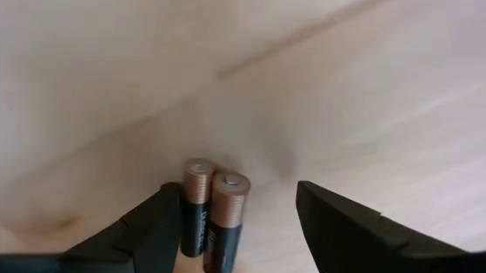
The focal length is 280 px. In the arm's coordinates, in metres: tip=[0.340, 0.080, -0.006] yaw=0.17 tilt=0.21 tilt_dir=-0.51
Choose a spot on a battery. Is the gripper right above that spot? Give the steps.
Battery: at (231, 183)
Spot straight below the gripper: (237, 191)
Gap right in the picture: about -0.004 m
Gap up in the picture: about 0.010 m
Picture right, in the arm's axes = (cos(yaw), sin(yaw)) = (cos(0.17), sin(0.17)) = (0.986, 0.169)
Picture up, in the arm's axes = (-sin(yaw), cos(yaw)) = (-0.169, 0.986)
Move = gap right * picture right + gap up * picture up = -0.004 * (0.986, 0.169) + 0.010 * (-0.169, 0.986) = (-0.006, 0.009) m
Goal = tip + move = (0.340, 0.080) + (-0.006, 0.009) = (0.334, 0.089) m
Length of the move = sqrt((-0.006)^2 + 0.009^2) = 0.011 m
Lined up (within 0.02 m)? 0.011 < 0.02, so yes
